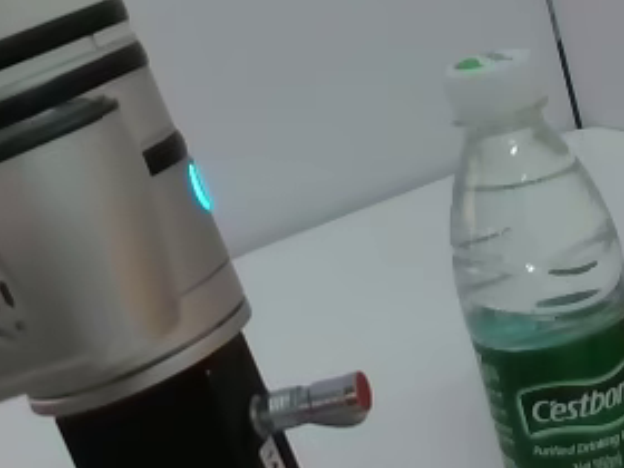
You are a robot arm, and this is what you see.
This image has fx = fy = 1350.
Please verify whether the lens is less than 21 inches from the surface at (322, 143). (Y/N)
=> N.
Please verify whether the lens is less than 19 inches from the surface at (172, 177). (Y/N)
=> Y.
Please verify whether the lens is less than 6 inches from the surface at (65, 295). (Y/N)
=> N.
